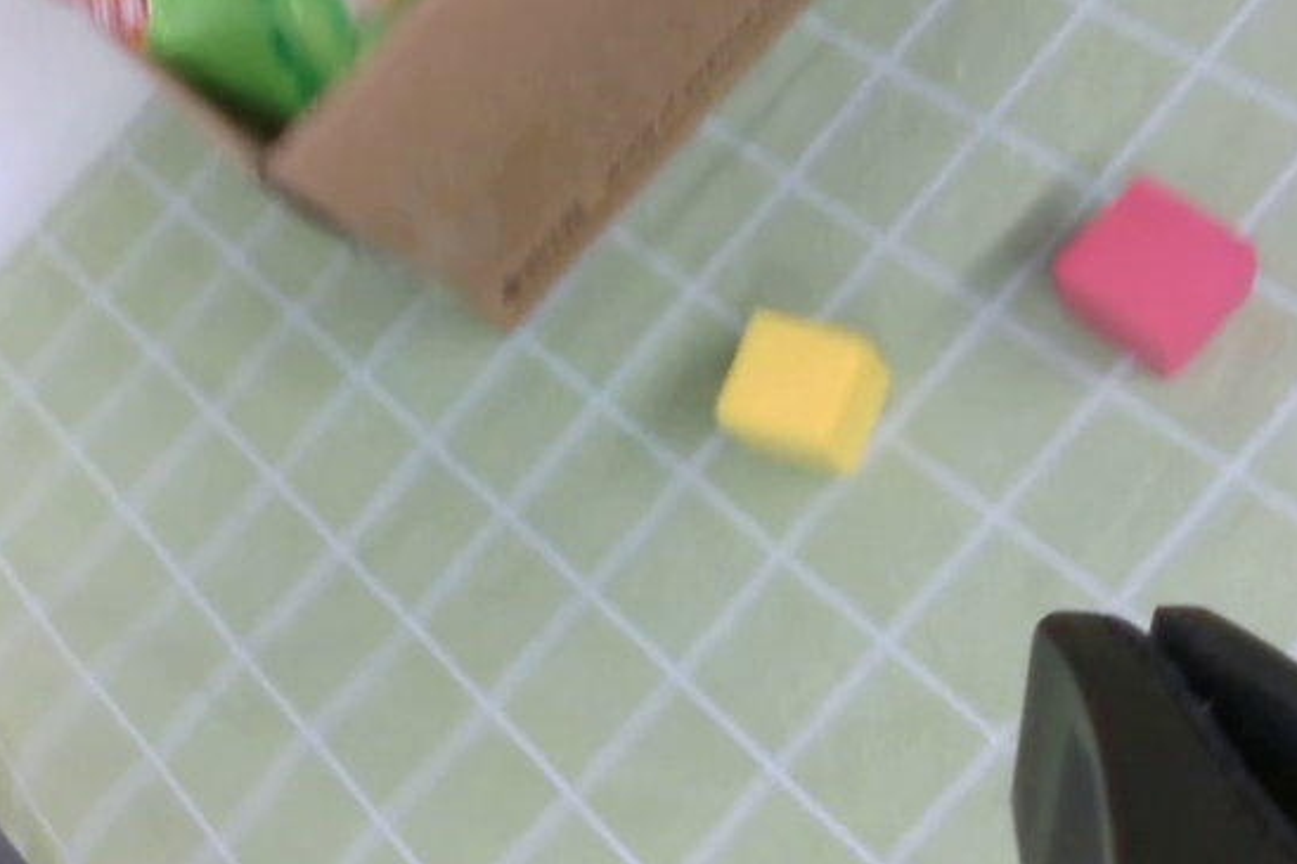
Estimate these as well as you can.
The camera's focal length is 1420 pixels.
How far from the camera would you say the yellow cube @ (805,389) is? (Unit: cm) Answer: The depth is 41.5 cm.
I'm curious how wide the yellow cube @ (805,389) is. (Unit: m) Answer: The yellow cube @ (805,389): about 0.049 m.
